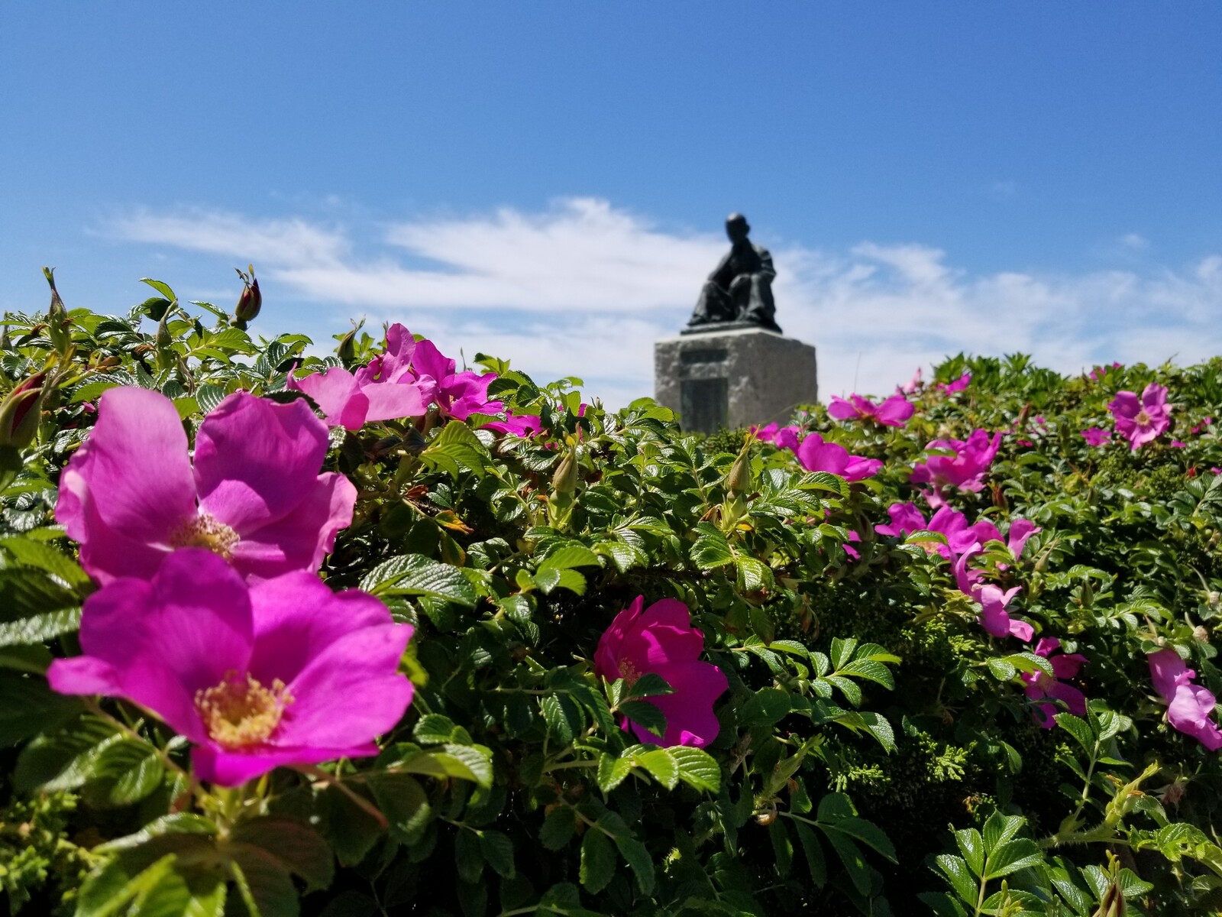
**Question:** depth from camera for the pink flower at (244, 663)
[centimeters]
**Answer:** 32.3

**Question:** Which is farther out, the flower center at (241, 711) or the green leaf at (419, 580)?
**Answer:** green leaf

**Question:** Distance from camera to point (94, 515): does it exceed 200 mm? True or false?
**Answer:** true

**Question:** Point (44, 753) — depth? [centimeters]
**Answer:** 30.8

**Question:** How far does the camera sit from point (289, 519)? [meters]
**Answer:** 0.374

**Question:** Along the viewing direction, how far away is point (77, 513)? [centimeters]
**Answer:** 33.1

